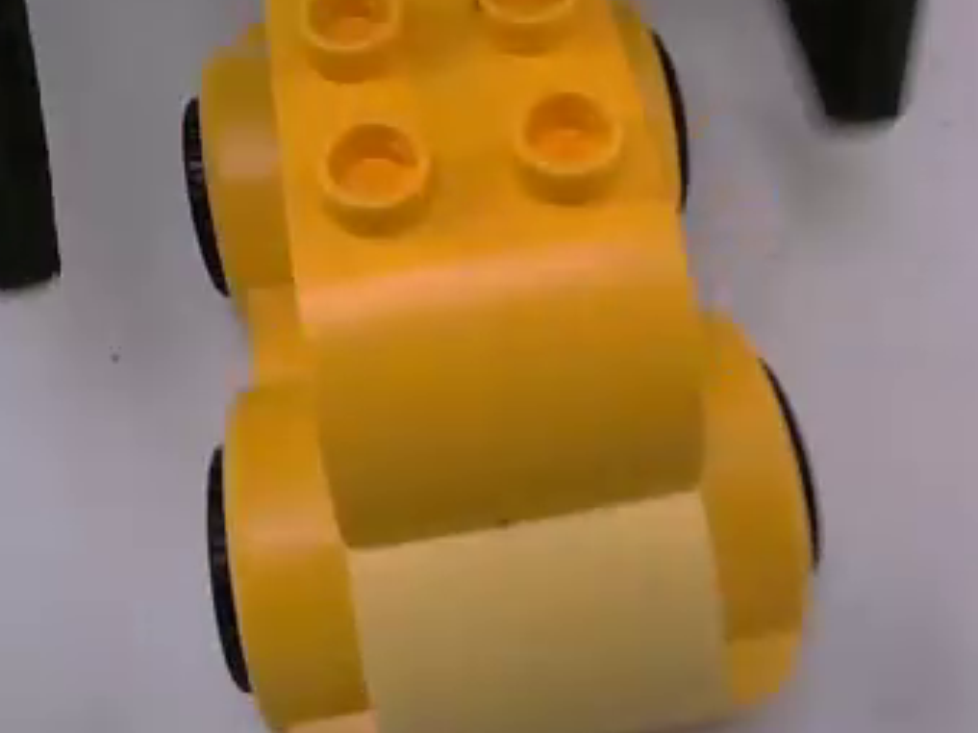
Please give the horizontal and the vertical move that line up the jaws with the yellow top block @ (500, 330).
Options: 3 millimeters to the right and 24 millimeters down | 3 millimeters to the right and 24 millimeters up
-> 3 millimeters to the right and 24 millimeters up
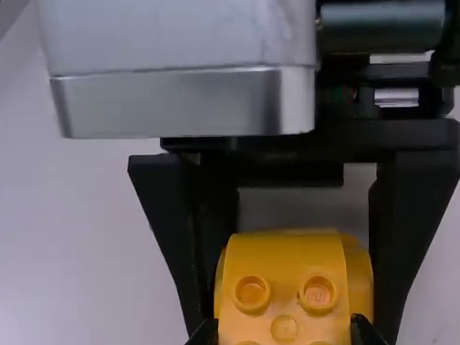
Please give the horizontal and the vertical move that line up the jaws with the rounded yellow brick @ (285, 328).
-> 0 millimeters to the right and 10 millimeters up
